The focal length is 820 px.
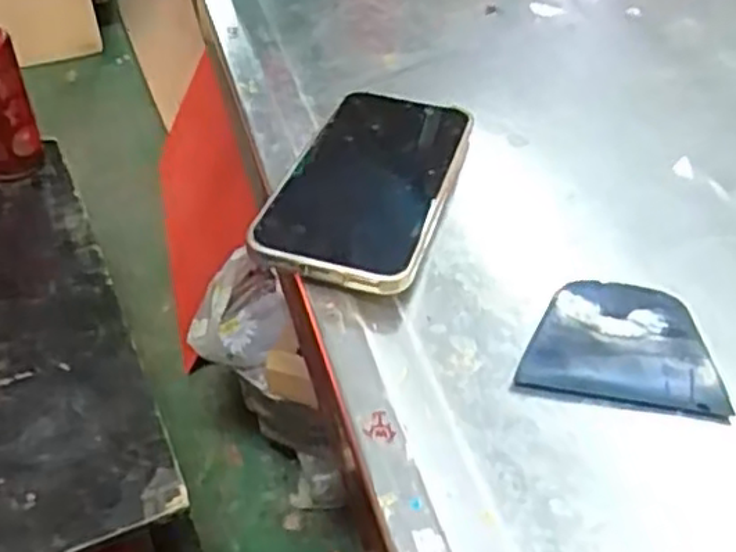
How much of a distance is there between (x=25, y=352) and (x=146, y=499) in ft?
0.715

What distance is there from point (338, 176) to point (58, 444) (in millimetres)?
434

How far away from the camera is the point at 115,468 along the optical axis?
2.242 feet

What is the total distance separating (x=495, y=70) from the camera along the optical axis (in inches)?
20.28

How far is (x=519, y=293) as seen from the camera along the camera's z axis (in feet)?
1.201

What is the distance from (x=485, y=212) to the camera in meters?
0.407

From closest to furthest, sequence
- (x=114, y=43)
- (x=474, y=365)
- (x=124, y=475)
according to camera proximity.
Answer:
(x=474, y=365) → (x=124, y=475) → (x=114, y=43)

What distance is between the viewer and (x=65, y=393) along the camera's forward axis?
75.0 cm

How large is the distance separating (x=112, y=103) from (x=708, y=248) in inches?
56.14

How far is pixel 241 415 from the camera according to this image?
1.116m

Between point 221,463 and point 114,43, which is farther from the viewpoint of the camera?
point 114,43

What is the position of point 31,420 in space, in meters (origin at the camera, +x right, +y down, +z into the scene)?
(-0.300, 0.129, 0.723)

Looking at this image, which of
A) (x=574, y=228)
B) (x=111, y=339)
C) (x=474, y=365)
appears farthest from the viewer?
(x=111, y=339)

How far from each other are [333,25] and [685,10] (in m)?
0.248

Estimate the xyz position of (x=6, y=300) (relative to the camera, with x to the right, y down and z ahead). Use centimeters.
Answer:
(-37.5, 2.5, 83.9)

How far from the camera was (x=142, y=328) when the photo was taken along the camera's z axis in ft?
4.083

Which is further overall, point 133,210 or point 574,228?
point 133,210

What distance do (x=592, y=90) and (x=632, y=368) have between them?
225mm

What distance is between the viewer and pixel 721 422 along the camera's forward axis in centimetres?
31.8

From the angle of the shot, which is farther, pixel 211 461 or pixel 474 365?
pixel 211 461

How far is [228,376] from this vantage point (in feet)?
3.774

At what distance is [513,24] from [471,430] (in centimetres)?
34.6

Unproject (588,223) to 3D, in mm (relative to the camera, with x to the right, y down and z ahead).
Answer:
(109, -26, 410)
